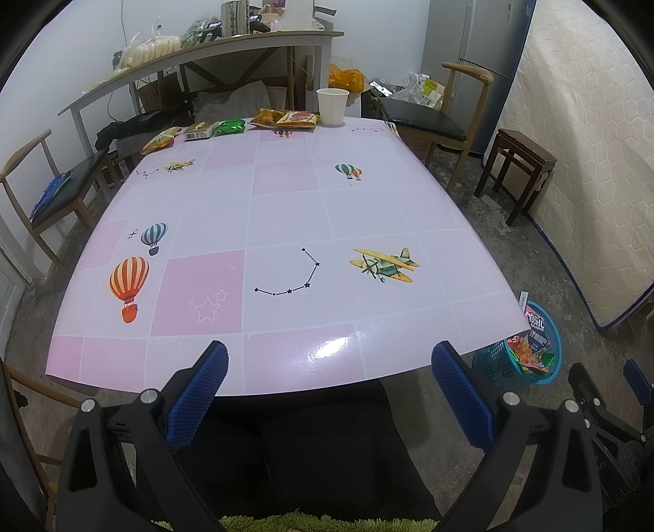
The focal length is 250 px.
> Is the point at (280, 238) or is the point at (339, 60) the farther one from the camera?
the point at (339, 60)
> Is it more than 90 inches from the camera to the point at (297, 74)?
no
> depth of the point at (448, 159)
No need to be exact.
58 inches
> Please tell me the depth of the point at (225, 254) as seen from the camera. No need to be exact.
10 inches
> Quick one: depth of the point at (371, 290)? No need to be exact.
9 inches
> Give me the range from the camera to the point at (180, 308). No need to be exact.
8 inches
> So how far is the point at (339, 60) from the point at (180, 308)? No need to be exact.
81 inches
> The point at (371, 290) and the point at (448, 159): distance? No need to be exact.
65 inches
